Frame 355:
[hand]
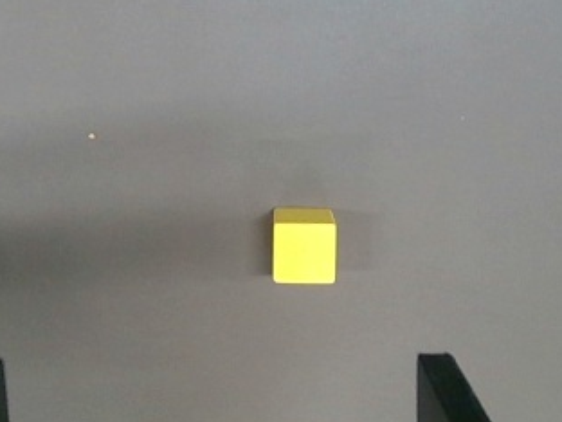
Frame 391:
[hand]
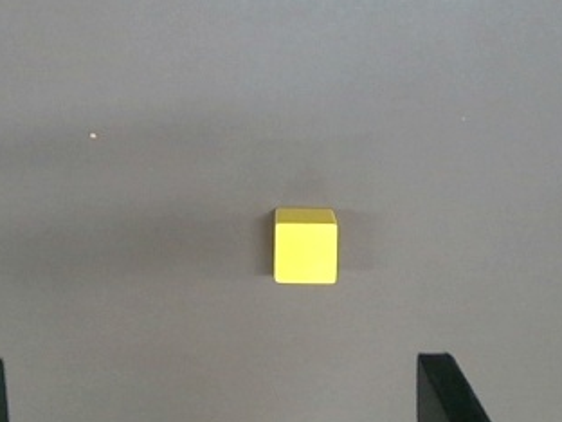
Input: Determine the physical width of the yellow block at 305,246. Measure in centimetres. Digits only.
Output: 5.0
